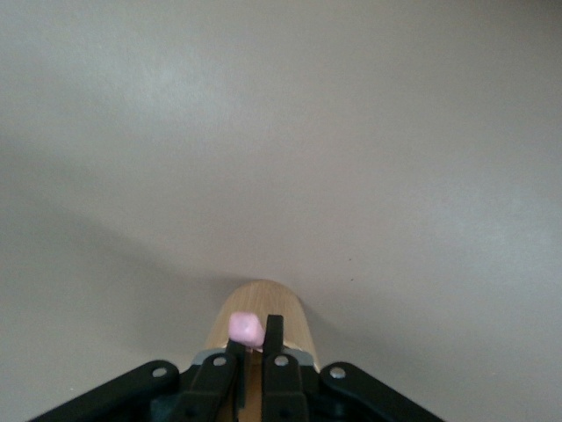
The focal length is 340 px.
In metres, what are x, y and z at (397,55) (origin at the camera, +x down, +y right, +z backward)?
(-0.142, 0.103, -0.306)

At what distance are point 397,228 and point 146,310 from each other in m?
0.24

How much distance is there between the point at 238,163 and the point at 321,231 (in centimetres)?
9.8

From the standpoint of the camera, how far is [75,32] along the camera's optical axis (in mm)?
298

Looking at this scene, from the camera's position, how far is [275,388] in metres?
0.10

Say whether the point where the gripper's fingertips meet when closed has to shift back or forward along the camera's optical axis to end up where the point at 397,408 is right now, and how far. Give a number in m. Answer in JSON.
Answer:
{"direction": "back", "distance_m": 0.070}

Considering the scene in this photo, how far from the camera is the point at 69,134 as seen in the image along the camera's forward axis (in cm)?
30.3

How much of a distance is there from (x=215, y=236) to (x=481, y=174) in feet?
0.83

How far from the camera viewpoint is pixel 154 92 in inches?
11.91

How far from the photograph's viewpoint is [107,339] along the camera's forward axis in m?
0.31

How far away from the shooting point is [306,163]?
0.31m

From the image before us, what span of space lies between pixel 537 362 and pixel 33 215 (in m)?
0.49

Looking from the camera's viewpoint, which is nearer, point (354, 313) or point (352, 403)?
point (352, 403)

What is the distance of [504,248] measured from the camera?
1.044ft

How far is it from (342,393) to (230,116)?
256 millimetres

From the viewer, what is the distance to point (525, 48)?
1.009ft

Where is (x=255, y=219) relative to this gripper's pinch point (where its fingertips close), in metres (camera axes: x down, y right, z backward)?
(-0.053, -0.014, -0.148)

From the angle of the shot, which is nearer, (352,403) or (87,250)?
(352,403)

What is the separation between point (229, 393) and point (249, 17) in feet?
0.99

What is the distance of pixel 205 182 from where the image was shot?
1.012ft

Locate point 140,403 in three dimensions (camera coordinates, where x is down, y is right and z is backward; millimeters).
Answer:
(56, -42, -99)

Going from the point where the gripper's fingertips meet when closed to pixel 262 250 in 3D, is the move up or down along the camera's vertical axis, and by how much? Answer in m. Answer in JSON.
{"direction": "up", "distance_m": 0.025}

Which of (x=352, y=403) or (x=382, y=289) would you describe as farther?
(x=382, y=289)

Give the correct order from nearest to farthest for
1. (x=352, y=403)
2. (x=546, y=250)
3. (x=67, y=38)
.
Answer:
(x=352, y=403) → (x=67, y=38) → (x=546, y=250)

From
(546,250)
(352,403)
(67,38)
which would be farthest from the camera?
(546,250)

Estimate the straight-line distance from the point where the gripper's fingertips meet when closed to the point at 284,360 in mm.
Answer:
48

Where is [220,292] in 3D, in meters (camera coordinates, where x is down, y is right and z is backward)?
(0.074, -0.058, -0.314)
